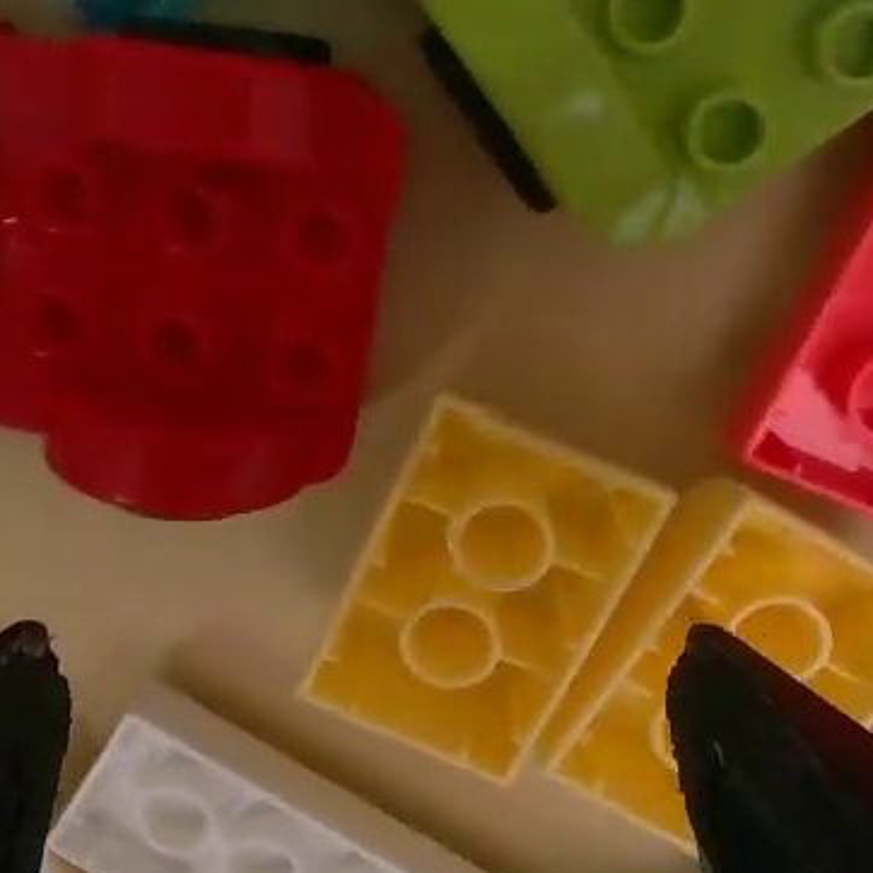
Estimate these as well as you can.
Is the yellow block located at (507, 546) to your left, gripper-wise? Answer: nope
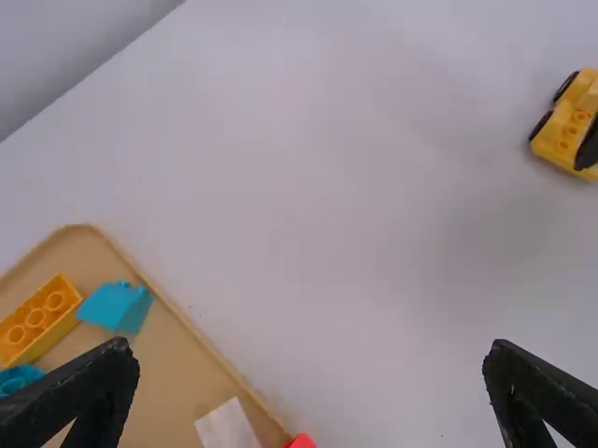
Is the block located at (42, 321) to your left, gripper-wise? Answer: yep
